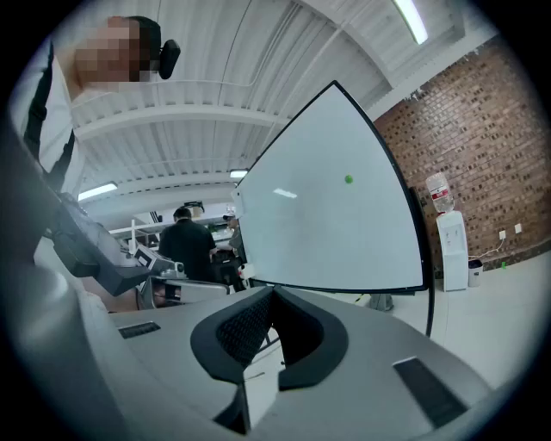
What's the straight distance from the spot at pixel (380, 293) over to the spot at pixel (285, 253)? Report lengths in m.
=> 0.60 metres
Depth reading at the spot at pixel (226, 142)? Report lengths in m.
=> 2.40 metres
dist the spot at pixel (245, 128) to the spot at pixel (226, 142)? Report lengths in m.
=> 0.50 metres
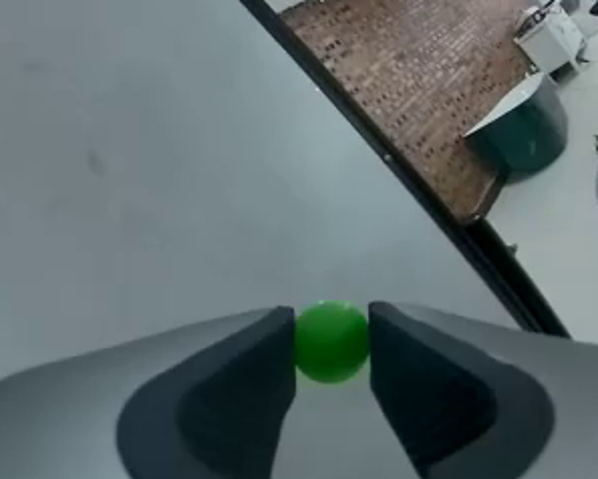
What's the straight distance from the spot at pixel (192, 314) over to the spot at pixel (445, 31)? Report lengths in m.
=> 3.94 metres
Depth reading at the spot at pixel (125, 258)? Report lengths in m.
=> 0.19 metres
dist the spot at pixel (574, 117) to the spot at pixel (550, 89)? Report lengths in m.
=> 0.43 metres
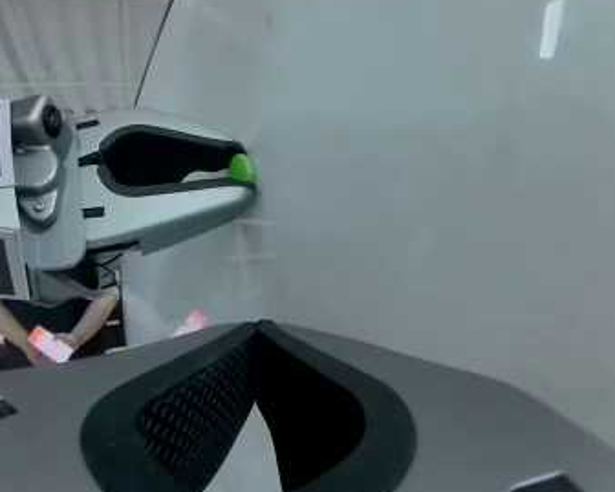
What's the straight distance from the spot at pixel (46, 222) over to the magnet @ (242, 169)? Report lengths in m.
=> 0.12 metres
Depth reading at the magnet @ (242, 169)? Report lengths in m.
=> 0.17 metres
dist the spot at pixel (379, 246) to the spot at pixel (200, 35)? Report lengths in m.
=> 0.38 metres
